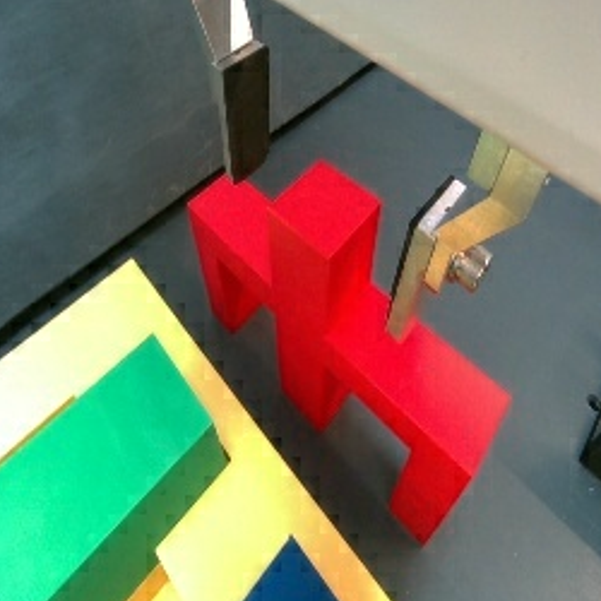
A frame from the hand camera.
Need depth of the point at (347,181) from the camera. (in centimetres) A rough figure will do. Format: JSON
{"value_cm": 14}
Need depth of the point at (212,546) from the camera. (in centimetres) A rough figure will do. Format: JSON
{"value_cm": 12}
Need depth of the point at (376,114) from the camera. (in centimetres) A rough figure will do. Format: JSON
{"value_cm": 35}
